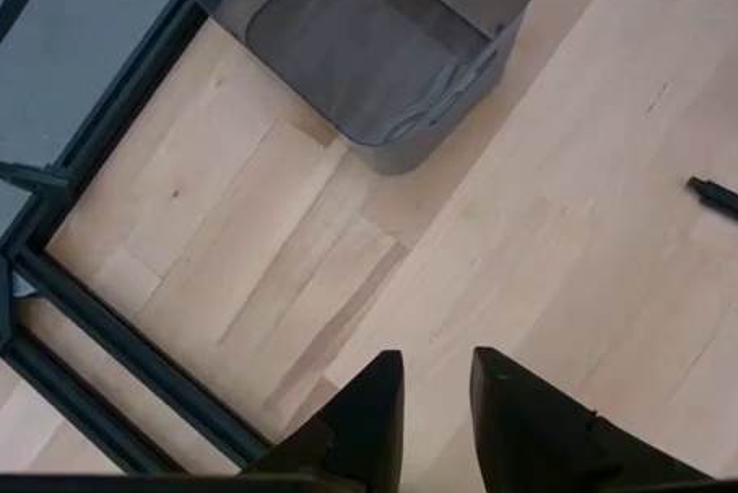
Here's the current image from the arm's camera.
To guide a person at the camera from the black frame rail at (13, 259) to the black pen at (729, 202), do I say go right or left?
right

Which way would you flick the black frame rail at (13, 259), right or left from the camera's view, to shrink its gap to the black pen at (729, 202)?
right

